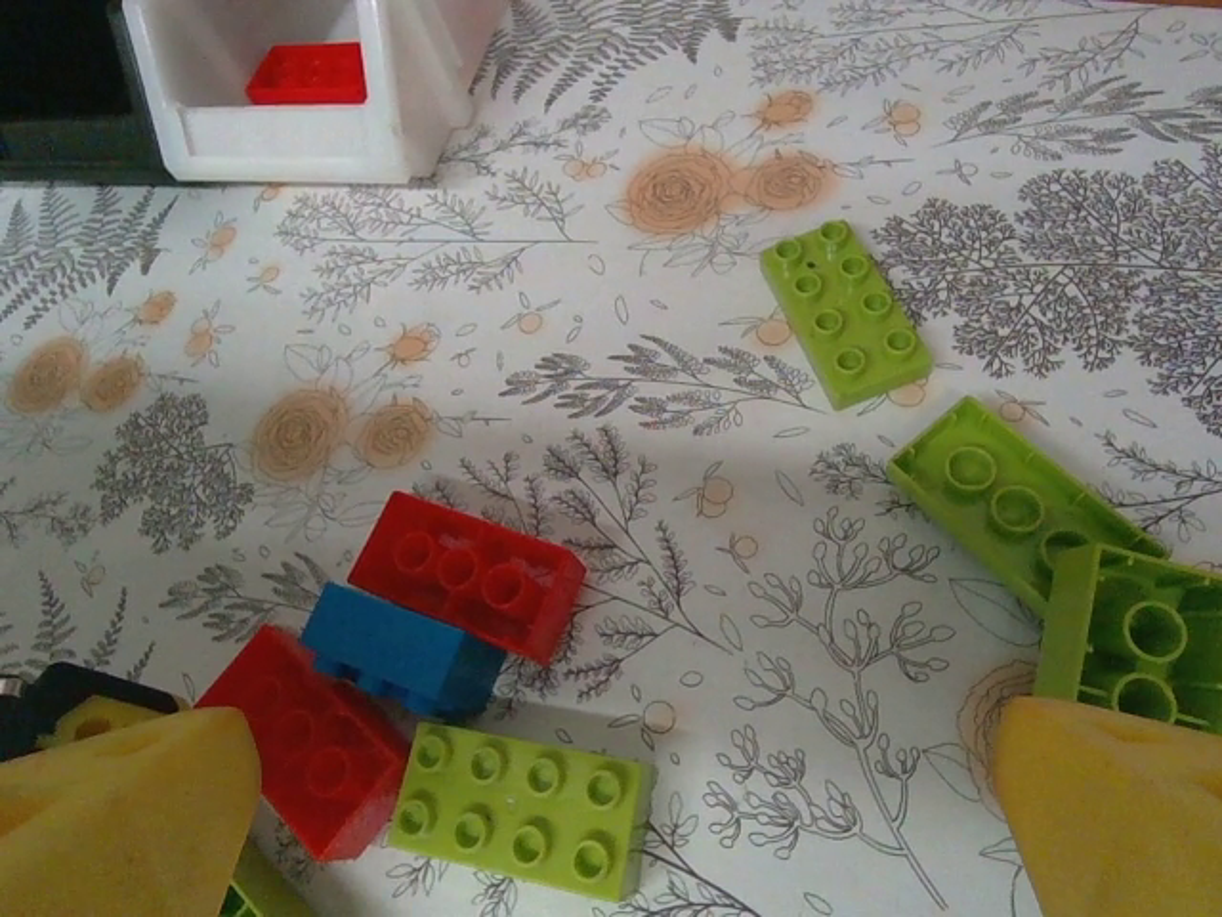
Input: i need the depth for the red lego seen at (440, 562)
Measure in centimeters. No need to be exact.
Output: The camera is 22 cm from the red lego seen at (440, 562).
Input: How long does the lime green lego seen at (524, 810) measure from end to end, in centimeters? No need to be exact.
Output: I'd put the lime green lego seen at (524, 810) at 6 cm.
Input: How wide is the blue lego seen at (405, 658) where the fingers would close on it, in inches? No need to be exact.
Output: roughly 1 in
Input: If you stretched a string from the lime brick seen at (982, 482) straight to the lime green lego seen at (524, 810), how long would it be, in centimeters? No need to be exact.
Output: Just about 15 cm.
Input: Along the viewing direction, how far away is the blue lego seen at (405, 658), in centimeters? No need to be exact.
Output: 20 cm, roughly.
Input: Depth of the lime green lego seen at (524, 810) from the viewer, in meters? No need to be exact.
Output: 0.19 m, roughly.
